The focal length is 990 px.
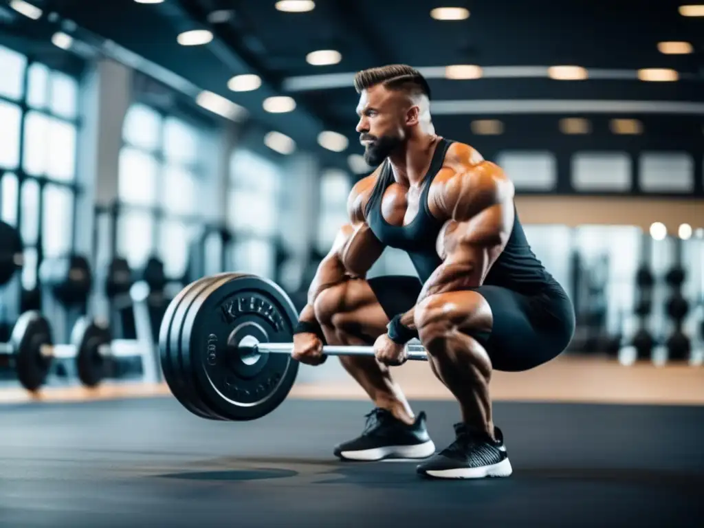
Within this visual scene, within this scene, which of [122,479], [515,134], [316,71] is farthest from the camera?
[515,134]

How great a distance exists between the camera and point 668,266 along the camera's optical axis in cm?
1280

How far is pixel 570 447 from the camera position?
322 cm

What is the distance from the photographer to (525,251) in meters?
2.50

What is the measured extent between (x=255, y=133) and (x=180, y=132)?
1.79m

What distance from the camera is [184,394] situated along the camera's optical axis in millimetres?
2562

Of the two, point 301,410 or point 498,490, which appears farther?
point 301,410

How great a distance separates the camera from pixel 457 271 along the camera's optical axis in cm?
229

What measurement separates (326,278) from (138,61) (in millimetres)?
6581

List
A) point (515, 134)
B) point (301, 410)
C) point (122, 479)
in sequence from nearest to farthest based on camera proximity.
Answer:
point (122, 479) → point (301, 410) → point (515, 134)

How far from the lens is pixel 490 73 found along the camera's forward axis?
29.0 feet

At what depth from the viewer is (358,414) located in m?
4.68

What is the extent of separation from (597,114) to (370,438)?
337 inches

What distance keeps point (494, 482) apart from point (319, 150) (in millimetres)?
11842

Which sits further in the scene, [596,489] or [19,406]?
[19,406]

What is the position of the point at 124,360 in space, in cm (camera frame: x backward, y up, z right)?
(-910, -89, -210)

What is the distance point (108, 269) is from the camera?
7.36 metres

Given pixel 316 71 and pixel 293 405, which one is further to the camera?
pixel 316 71

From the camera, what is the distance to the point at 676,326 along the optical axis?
11547 mm

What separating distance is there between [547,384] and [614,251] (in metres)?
6.79

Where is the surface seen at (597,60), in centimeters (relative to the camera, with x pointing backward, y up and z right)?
(-830, 171, 206)

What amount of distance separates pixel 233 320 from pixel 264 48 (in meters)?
5.70

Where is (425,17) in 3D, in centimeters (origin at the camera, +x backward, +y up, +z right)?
(-720, 180, 53)
